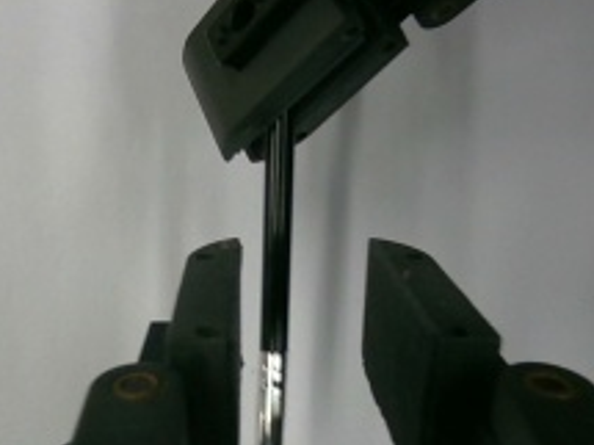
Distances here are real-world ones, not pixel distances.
How far from the spot at <40, 211> is the spot at <487, 109>? approx 13.4 centimetres
Please determine whether the spot at <183, 338> is closer to the camera than the spot at <407, 236>. (yes/no) yes
Find a thin rod and give the pixel. <274, 333>
